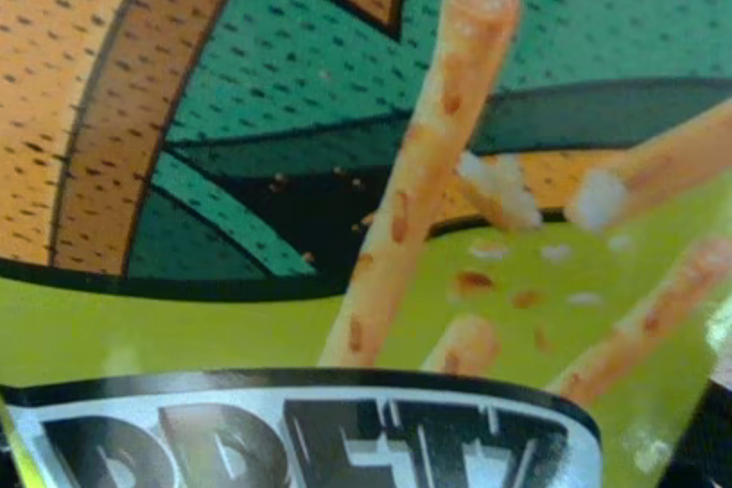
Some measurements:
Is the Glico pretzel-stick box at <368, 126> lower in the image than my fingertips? no
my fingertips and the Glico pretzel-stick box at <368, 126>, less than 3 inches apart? yes
